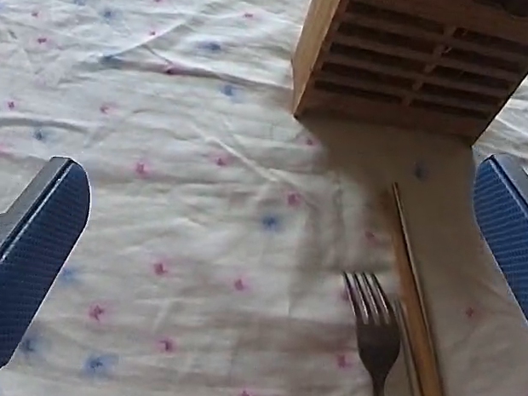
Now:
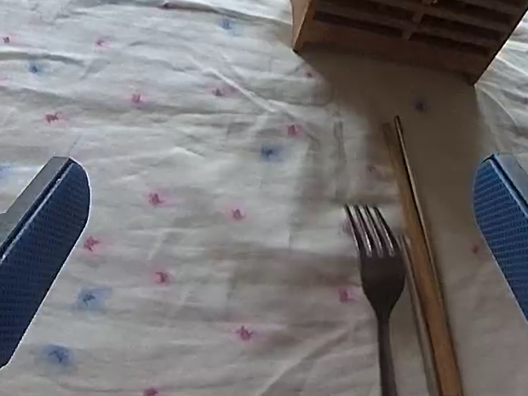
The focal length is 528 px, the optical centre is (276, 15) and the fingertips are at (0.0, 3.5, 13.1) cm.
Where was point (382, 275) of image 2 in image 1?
[378, 341]
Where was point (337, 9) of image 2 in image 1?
[338, 79]
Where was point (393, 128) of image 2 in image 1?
[391, 194]
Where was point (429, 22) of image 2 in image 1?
[428, 90]
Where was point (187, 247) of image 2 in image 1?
[191, 316]
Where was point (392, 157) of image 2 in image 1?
[390, 224]
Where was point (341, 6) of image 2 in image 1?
[342, 75]
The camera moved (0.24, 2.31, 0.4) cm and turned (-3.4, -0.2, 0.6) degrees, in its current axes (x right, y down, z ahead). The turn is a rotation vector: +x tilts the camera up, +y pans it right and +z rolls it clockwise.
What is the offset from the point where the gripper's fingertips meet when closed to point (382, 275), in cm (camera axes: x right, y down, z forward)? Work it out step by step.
Same point in image 1: (378, 341)
Lens distortion: too large to triangulate
Estimated depth ≈ 22.1 cm
Right of the camera ≈ 5.0 cm
Down from the camera ≈ 12.1 cm
From the fingertips = (right, down, depth) - fingertips = (5.0, 12.1, 22.1) - (0.0, 3.5, 13.1) = (5.0, 8.6, 9.0) cm
Between the fingers? no
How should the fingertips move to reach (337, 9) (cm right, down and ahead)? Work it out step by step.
Same point in image 1: (338, 79)
Lens distortion: small
Without the rotation = (338, 79) rotated by (3.4, 0.2, -0.6) degrees = (340, 47)
Parallax in y = 47 - 9 = 38 px
Pixels from centre = 47 - 15 = 32 px
Depth = (focal length · move down - pixels from centre · move ahead) / parallax = (528 · 2.31 - 32 · 0.4) / 38 = (1219.68 - 12.8) / 38 = 1206.88 / 38 = 31.8 cm
Right of the camera = (x - centre x) · depth / focal length = (337 - 276) · 31.8 / 528 = 3.7 cm
Down from the camera = (y - centre y) · depth / focal length = (9 - 15) · 31.8 / 528 = -0.4 cm
From the fingertips = (right, down, depth) - fingertips = (3.7, -0.4, 31.8) - (0.0, 3.5, 13.1) = (3.7, -3.9, 18.7) cm
Between the fingers? no
